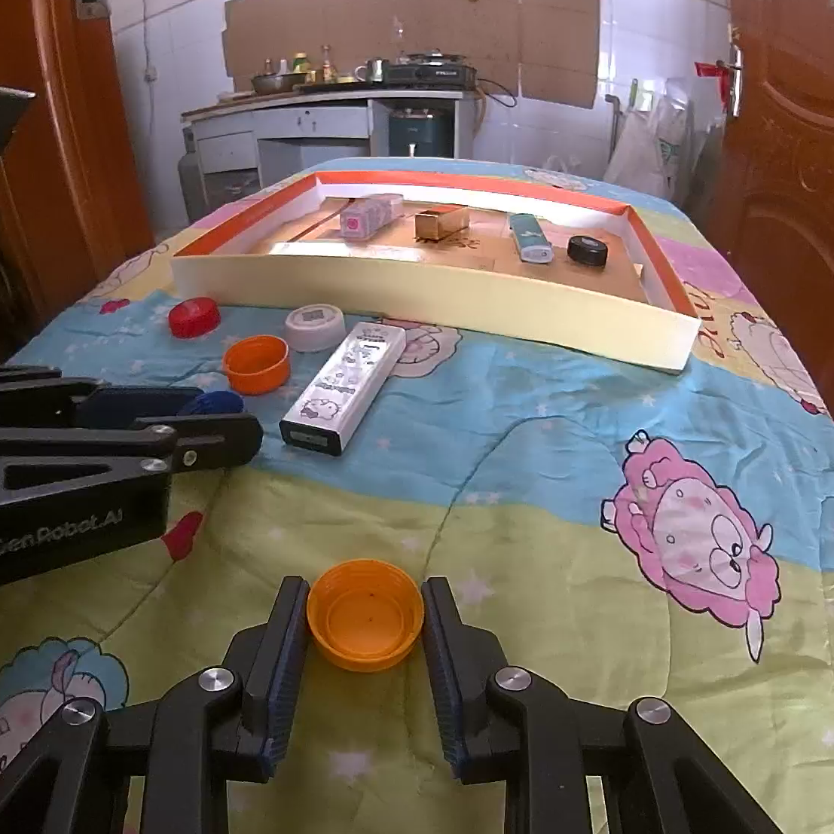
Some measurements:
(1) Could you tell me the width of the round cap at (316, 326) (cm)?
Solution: 2.9
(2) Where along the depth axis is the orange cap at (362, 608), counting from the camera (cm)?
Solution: 11.7
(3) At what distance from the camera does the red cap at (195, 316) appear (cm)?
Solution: 23.5
